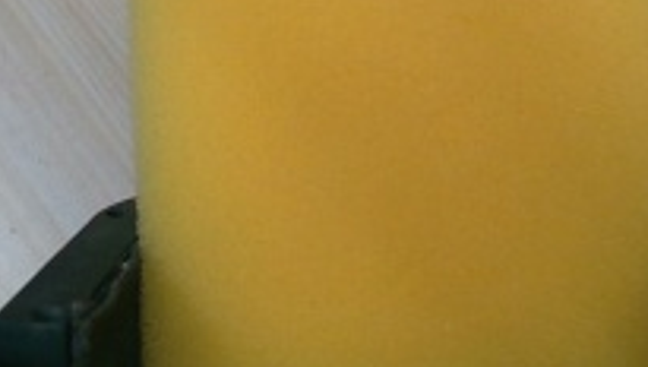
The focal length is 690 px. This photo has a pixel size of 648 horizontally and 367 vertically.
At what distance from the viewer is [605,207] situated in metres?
0.077

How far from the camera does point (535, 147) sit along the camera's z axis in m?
0.078

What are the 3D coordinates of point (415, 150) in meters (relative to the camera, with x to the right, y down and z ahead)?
(0.011, -0.004, 0.079)

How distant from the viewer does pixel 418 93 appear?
7.9 cm

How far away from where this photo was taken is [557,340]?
0.253ft

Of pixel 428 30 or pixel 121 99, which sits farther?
pixel 121 99

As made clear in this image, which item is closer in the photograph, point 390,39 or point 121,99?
point 390,39

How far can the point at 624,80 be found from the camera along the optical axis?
7.8cm

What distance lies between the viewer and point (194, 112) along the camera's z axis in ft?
0.264

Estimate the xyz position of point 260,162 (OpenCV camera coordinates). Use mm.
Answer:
(-7, -2, 80)

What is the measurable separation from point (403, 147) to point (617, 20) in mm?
29

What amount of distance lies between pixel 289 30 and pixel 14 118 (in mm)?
156

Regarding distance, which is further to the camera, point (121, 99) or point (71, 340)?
point (121, 99)

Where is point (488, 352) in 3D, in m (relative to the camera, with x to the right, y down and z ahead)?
(0.019, 0.019, 0.078)

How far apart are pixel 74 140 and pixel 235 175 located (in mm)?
143

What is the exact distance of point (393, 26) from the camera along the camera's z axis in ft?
0.261

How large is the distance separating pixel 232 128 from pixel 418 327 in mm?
31

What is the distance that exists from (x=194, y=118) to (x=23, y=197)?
143 millimetres

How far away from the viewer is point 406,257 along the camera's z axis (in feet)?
0.258

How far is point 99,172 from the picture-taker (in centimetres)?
20.6

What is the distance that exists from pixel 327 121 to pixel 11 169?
0.156m
